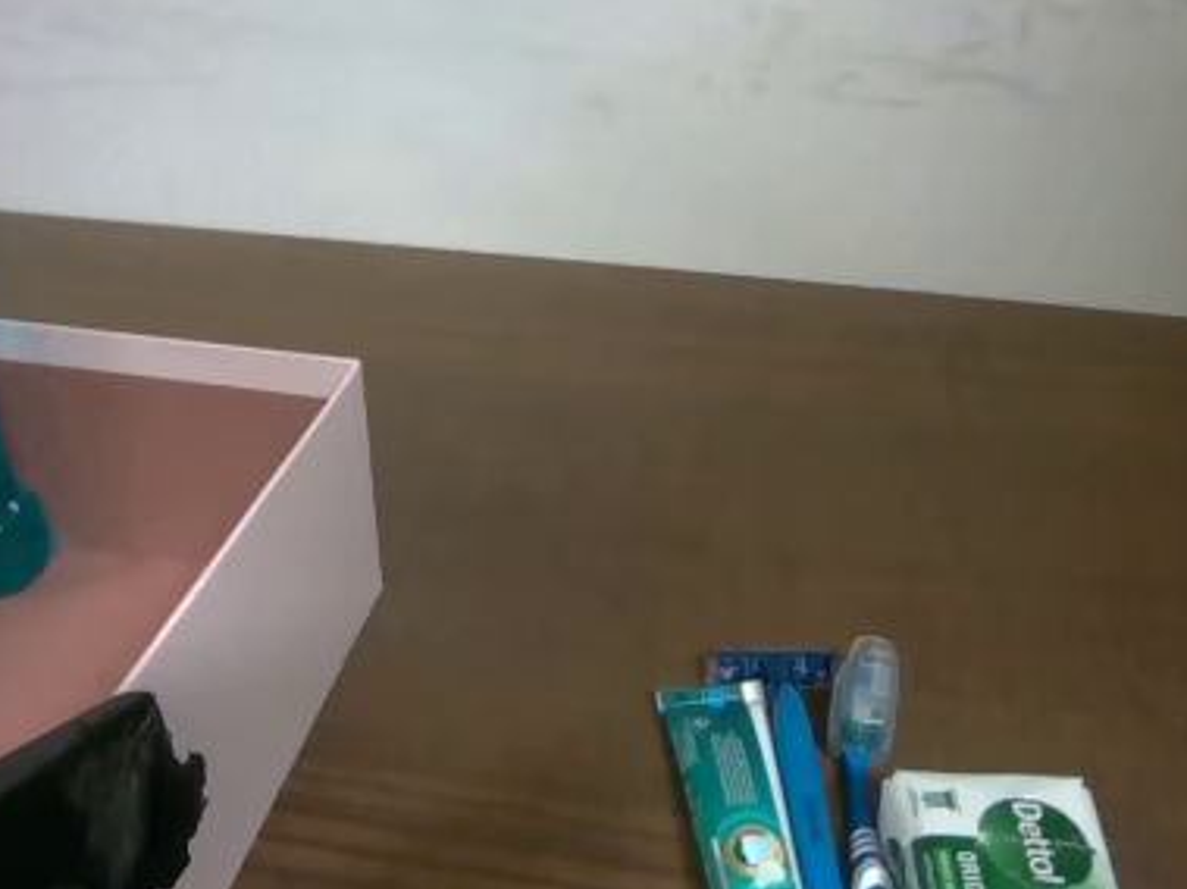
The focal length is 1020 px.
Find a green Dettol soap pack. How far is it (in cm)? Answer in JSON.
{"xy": [994, 834], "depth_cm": 25.1}
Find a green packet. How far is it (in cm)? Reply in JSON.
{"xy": [715, 718], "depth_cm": 30.5}
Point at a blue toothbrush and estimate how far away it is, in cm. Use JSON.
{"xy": [869, 677], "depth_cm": 30.6}
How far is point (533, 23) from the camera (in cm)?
57.4
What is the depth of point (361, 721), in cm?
30.8
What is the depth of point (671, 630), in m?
0.353
